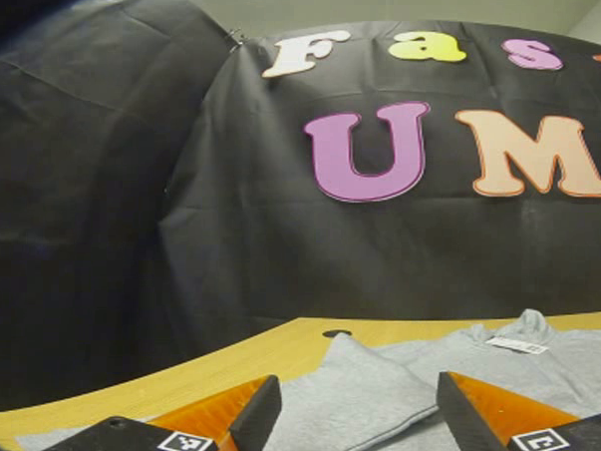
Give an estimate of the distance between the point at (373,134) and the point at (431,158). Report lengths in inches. 6.2 inches
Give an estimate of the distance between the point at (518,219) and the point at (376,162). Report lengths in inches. 14.2 inches
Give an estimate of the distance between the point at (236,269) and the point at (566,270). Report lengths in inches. 30.5 inches
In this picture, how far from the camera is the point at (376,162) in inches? 28.3 inches
